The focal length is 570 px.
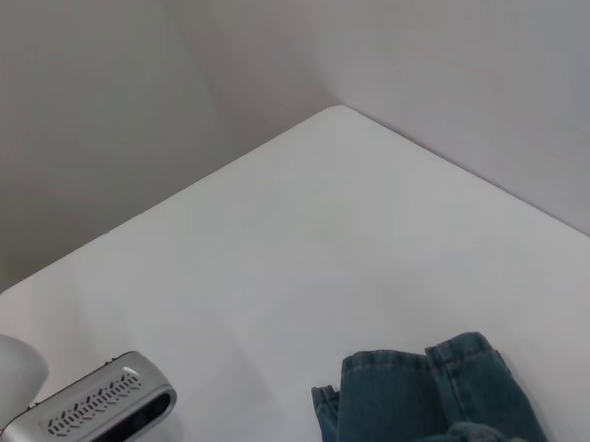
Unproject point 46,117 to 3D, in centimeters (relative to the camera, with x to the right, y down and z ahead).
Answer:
(-51.5, -21.5, 120.8)

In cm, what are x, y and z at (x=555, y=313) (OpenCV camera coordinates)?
(22.2, 7.9, 49.6)

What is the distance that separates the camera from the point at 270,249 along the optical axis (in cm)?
69.5

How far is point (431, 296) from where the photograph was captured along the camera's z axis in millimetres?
556

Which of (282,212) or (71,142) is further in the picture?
(71,142)

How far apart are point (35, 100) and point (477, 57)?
954mm

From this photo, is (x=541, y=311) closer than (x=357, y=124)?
Yes

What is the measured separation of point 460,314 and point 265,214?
1.010 feet

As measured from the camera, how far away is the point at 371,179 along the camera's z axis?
2.405 feet

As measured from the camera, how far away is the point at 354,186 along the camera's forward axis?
2.407ft

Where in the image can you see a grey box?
(102, 410)

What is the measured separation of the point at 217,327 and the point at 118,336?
13.0cm

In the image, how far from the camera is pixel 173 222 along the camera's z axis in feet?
2.68

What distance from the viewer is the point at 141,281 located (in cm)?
73.6

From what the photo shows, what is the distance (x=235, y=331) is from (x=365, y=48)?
378 millimetres

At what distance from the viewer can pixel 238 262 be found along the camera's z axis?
0.70 meters

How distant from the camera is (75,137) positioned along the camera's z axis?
125.8 centimetres
